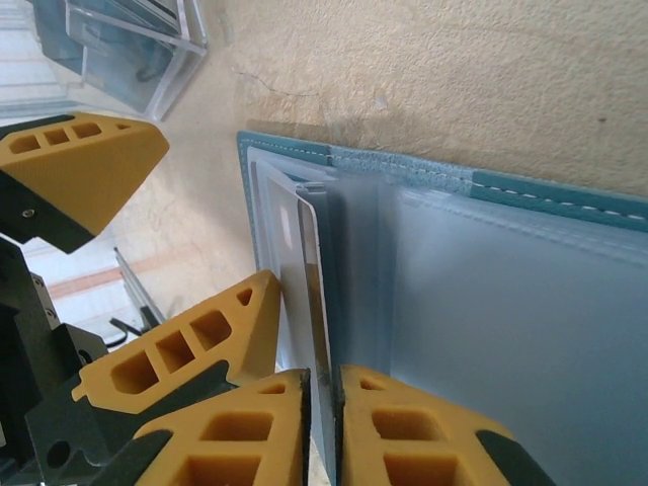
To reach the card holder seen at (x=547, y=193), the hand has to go right.
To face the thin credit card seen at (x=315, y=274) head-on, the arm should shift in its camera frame up.
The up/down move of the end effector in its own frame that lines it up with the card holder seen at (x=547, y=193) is 2 inches up.
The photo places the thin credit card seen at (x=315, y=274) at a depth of 4 inches.
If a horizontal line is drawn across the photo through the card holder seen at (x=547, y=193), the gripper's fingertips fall below it.
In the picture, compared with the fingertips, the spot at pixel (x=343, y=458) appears lower.
